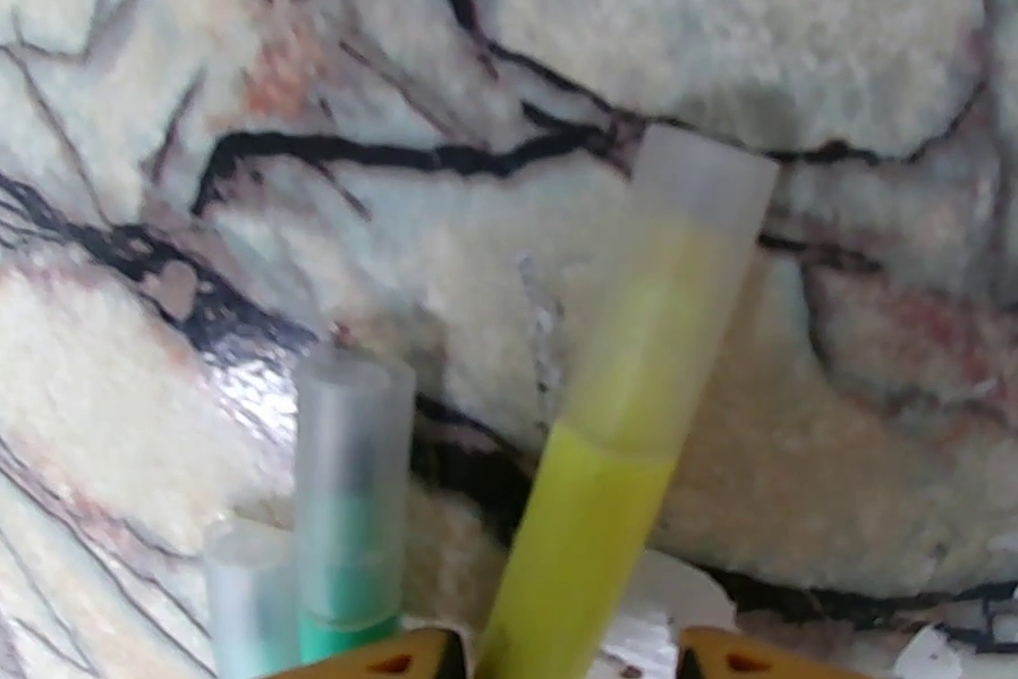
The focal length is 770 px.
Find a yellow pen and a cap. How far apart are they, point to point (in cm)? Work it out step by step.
Yellow pen: at (697, 192), depth ≈ 8.6 cm
Cap: at (355, 401), depth ≈ 8.6 cm
Offset in the image plane ≈ 4.7 cm
Depth offset = 8.6 − 8.6 = 0.0 cm
Total distance = √(offset in the image plane² + depth offset²) = √(4.7² + 0.0²) = 4.7 cm
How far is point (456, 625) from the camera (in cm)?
10.0
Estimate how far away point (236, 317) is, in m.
0.098
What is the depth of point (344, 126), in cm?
9.3
